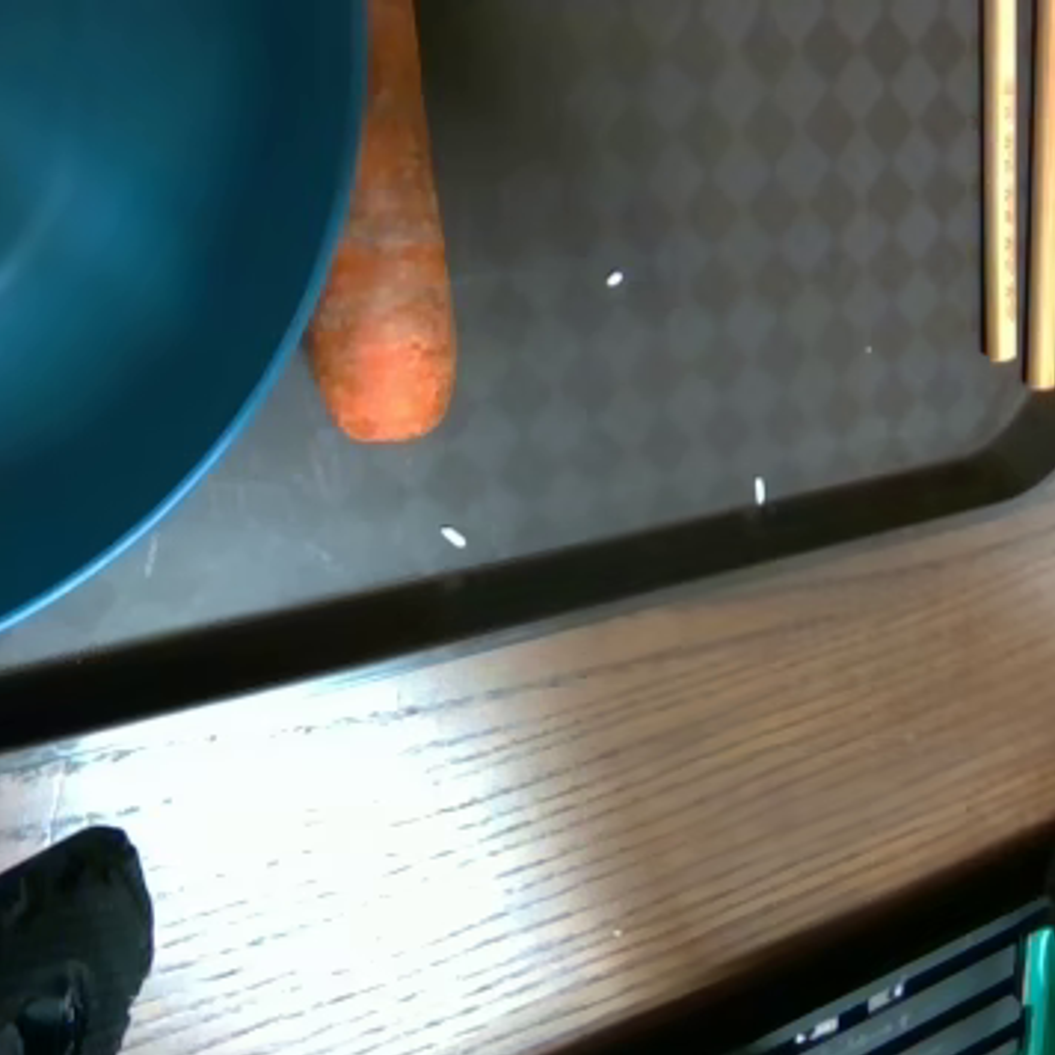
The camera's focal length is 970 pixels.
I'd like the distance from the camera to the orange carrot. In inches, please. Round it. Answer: 7 inches
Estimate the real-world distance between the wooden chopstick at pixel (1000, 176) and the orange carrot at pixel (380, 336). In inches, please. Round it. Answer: 7 inches
